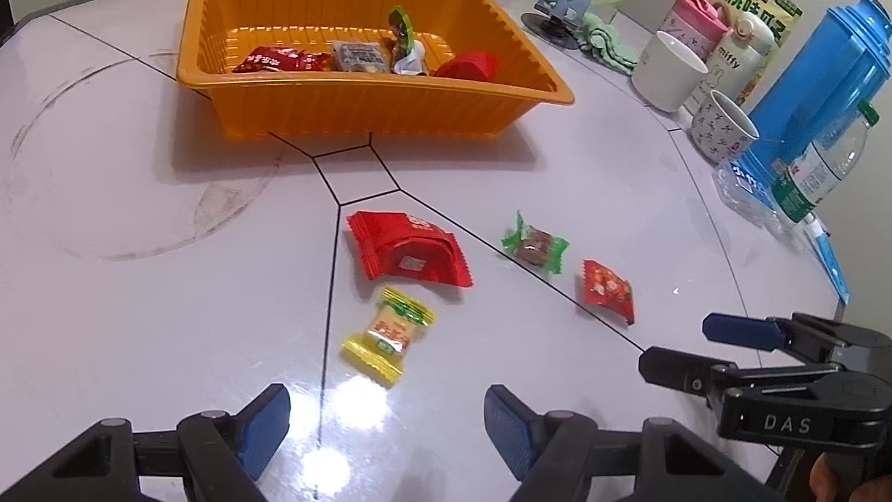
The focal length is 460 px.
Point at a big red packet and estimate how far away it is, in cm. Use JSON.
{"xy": [407, 255], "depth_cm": 25.0}
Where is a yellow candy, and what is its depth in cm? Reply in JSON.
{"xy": [392, 335], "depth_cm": 23.1}
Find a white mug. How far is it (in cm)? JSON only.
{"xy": [668, 71], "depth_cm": 44.5}
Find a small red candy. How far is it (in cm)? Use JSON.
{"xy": [607, 289], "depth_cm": 27.9}
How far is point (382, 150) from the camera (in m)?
0.32
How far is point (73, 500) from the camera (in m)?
0.06
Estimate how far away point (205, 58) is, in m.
0.24
